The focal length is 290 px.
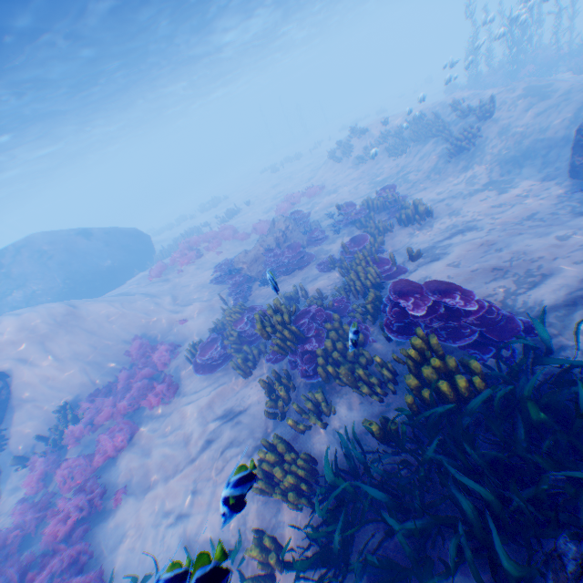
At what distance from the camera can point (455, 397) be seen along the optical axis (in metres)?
4.39

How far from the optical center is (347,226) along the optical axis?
14461mm

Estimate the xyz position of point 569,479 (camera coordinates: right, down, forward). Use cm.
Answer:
(315, 213, 330)

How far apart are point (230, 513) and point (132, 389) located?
9.85 meters

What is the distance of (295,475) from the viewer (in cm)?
513

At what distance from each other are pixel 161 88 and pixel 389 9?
61421 mm

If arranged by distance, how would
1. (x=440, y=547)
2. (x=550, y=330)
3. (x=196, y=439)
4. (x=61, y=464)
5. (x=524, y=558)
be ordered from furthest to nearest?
1. (x=61, y=464)
2. (x=196, y=439)
3. (x=550, y=330)
4. (x=440, y=547)
5. (x=524, y=558)

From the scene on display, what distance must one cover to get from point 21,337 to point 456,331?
1510cm

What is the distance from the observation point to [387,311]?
5.90 meters

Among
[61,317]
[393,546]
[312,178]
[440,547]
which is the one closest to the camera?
[440,547]

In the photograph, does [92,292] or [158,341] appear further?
[92,292]

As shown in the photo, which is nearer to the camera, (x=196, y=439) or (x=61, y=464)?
(x=196, y=439)

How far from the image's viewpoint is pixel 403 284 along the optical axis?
232 inches

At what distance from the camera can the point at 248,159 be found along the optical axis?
235ft

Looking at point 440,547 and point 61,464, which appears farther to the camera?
point 61,464

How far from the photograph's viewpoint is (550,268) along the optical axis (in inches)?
225

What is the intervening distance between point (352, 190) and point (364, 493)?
17527mm

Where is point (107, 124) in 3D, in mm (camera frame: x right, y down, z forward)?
(-20220, -18323, 31953)

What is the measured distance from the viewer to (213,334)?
35.7 ft

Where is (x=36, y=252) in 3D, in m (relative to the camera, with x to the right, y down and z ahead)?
(-17.71, -2.69, 20.28)

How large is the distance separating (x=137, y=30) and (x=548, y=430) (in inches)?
943

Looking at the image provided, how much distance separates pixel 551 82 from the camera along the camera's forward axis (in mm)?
13070

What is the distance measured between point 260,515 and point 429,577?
3.58m
